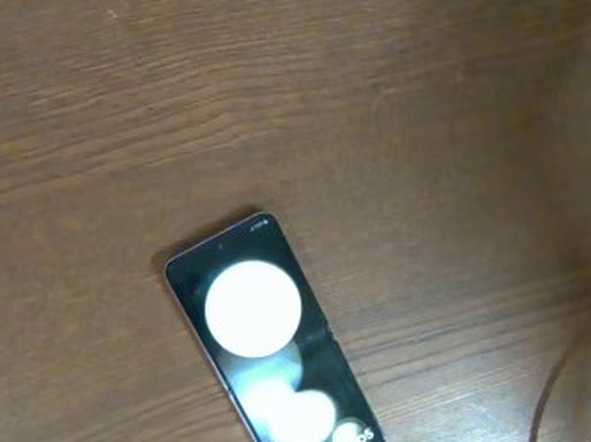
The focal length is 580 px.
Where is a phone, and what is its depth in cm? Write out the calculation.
Position in the image: (237, 281)
Opposite edges: (224, 383), (329, 329)
Apparent span = √((329 − 224)² + (383 − 329)²) = 118 px
Real span ≈ 7.0 cm
Depth = focal length × real span / apparent span = 580 × 7.0 / 118 = 34.4 cm
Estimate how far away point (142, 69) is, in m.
0.319
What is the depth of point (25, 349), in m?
0.319
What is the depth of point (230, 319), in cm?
32.9
